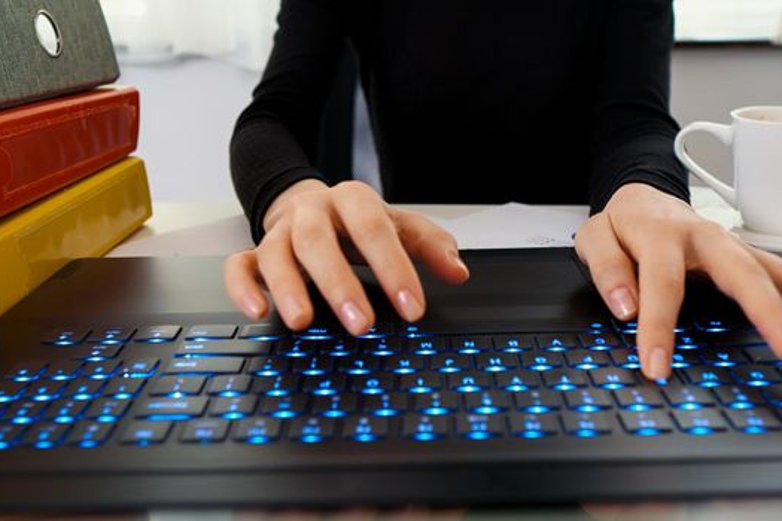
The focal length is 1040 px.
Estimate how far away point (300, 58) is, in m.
0.81
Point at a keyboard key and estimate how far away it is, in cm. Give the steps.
Location: (222, 349)
Edge pixels: (175, 352), (270, 347)
Size in the image = √((270 - 175)² + (352 - 347)²) = 95 px
Real size ≈ 4.1 cm
Distance from the camera = focal length · real size / size in the image = 1040 · 4.1 / 95 = 44.9 cm
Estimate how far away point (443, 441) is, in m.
0.37
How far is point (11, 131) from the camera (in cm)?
53.0
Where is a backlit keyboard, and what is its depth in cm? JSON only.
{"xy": [396, 387], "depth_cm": 40.3}
